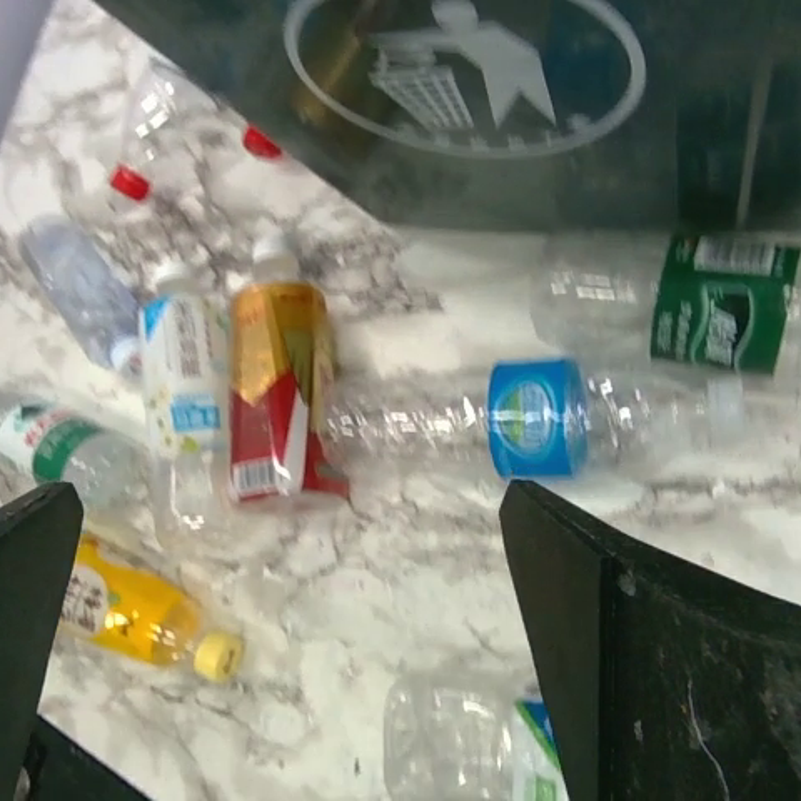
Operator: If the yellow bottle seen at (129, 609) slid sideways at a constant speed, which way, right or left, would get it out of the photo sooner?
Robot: left
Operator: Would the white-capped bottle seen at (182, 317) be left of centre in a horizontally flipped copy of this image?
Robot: no
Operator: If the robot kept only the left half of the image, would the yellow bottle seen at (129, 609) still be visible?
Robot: yes
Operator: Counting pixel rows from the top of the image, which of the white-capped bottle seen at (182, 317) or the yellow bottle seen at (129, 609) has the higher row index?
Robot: the yellow bottle
